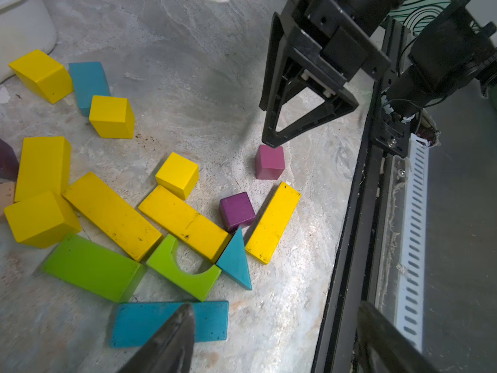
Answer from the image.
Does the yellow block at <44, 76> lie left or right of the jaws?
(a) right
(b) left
(b)
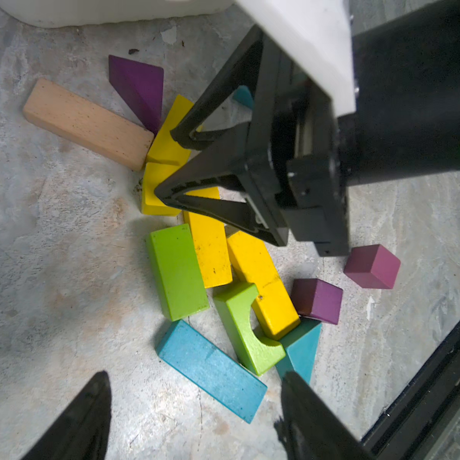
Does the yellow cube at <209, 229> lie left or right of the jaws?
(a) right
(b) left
(a)
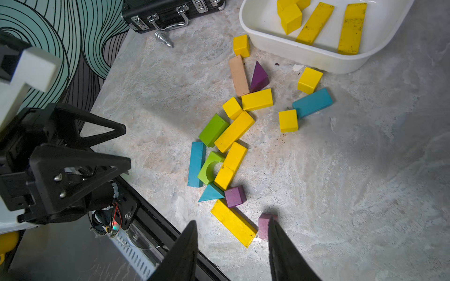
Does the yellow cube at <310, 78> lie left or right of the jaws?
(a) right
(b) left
(a)
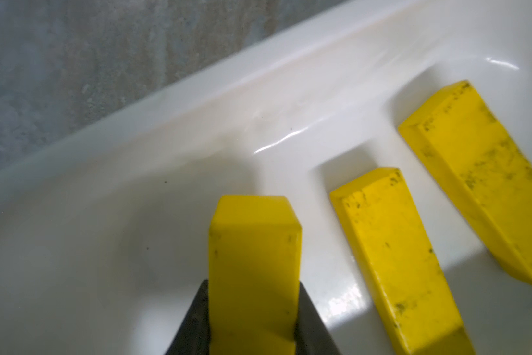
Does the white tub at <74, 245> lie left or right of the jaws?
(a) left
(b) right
(a)
